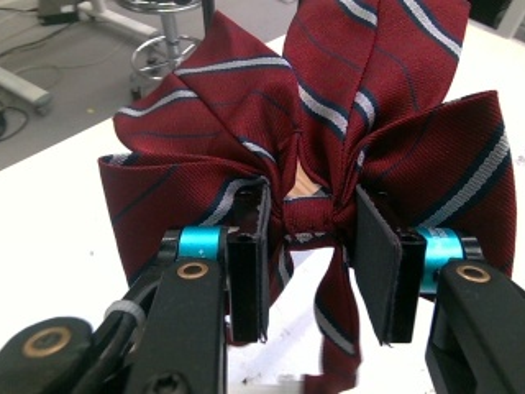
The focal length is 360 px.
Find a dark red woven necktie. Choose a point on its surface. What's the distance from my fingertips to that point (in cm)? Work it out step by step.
Where the fingertips would meet: at (306, 220), depth: about 11.4 cm
Dark red woven necktie: at (332, 109), depth: about 9.4 cm
Forward = object depth - fingertip depth = 9.4 - 11.4 = -2.0 cm
Right of the fingertips: about 0.5 cm
Down from the fingertips: about -3.0 cm
Distance = sqrt(forward^2 + right^2 + down^2) = sqrt((-2.0)^2 + 0.5^2 + (-3.0)^2) = 3.6 cm
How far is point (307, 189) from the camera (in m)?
0.099
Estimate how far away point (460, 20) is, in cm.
9.7
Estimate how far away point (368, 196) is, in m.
0.089
